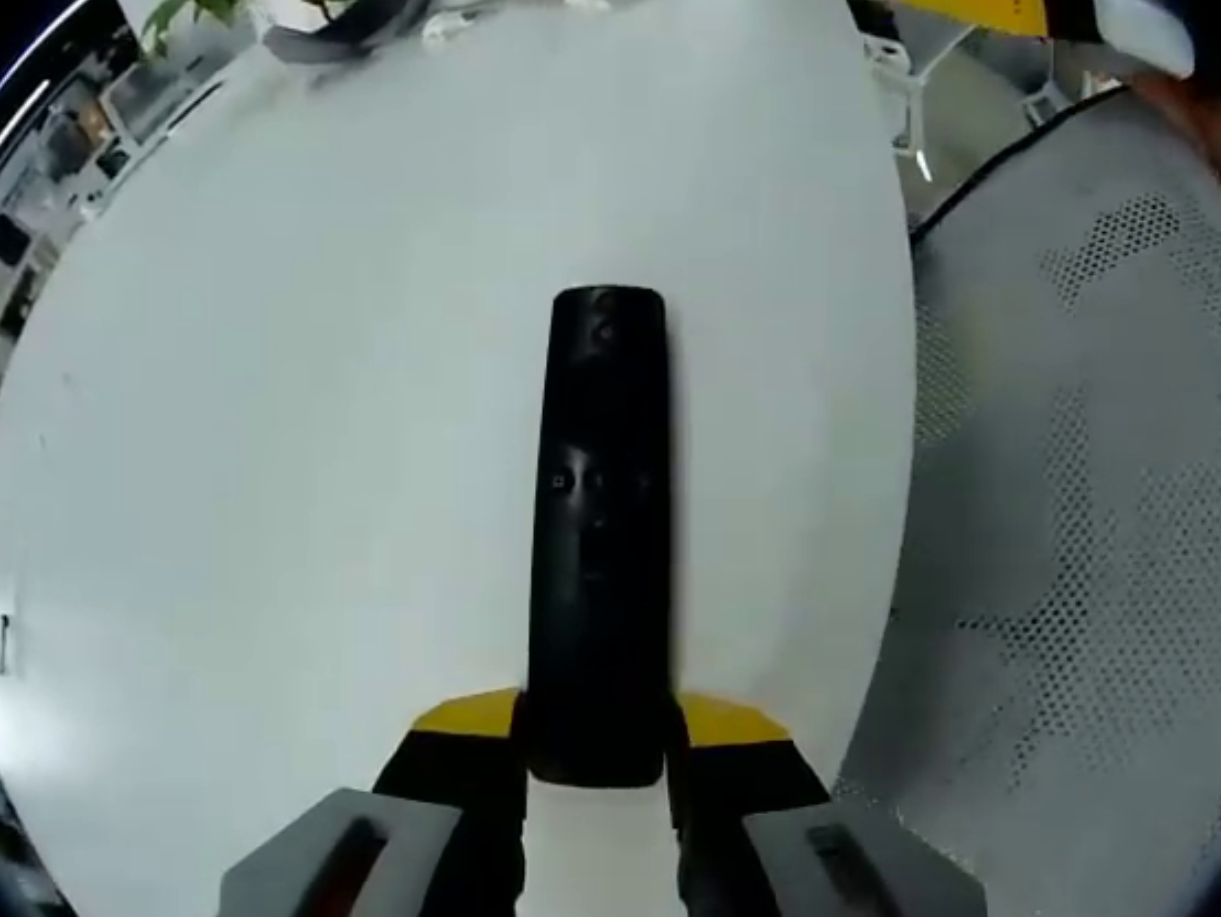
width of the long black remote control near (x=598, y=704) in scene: 35 mm
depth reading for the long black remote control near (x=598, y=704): 103 mm
